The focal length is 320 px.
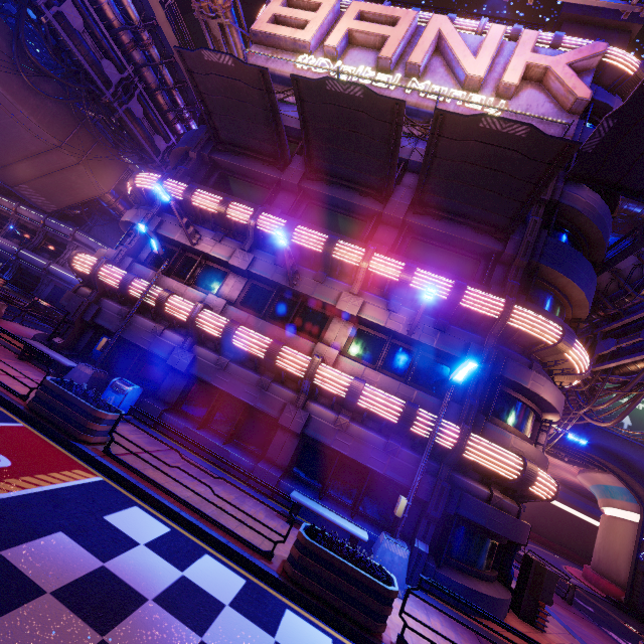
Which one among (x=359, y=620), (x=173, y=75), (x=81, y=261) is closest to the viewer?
(x=359, y=620)

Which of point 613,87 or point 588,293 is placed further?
point 613,87

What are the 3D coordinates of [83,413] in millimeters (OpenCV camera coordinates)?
(-5938, 2263, 8000)

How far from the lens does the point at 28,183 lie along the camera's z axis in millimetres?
22516

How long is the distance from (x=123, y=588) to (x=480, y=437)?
375 inches

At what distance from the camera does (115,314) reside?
13.5 meters

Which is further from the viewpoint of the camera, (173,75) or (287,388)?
(173,75)

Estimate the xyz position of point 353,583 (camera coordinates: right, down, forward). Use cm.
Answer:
(62, 511, 630)

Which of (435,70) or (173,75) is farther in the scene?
(173,75)

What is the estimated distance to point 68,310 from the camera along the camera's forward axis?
13508 mm

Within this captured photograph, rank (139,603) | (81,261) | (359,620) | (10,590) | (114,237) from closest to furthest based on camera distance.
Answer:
(10,590) → (139,603) → (359,620) → (81,261) → (114,237)

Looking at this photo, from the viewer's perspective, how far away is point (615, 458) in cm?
3066

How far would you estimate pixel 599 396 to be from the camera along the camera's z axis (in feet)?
54.1

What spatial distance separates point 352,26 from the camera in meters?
15.1

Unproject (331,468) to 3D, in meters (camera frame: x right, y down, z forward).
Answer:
(0.33, 5.07, 11.15)

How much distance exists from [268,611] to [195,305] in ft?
31.1

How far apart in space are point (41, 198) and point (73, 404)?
24095 mm

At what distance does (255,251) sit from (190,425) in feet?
24.1

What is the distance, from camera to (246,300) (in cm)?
1385

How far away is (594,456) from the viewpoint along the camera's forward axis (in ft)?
106

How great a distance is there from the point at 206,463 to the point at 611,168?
59.0 ft

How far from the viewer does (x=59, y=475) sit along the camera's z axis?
6.50 metres

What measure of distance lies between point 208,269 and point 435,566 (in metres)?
13.7
